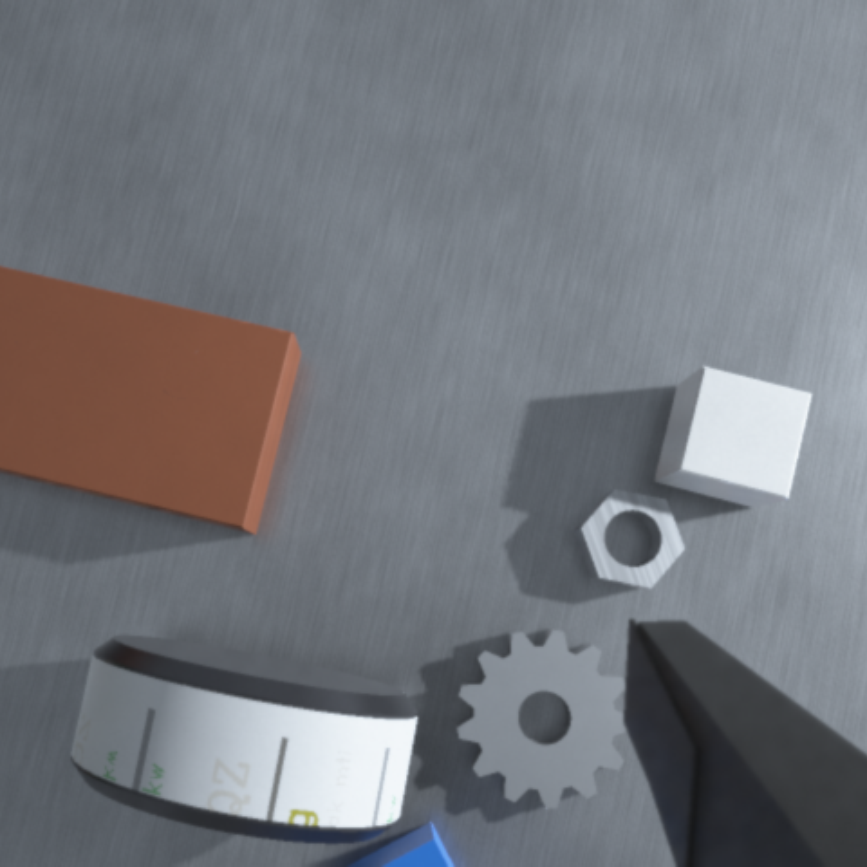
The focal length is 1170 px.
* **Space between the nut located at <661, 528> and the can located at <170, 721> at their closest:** 6.7 centimetres
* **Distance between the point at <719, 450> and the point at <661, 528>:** 2.9 centimetres
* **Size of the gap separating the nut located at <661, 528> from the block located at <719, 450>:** 0.6 centimetres
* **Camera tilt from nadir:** 8°
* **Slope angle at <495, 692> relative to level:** 0°
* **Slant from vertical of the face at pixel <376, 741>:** 38°
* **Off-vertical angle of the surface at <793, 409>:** 90°
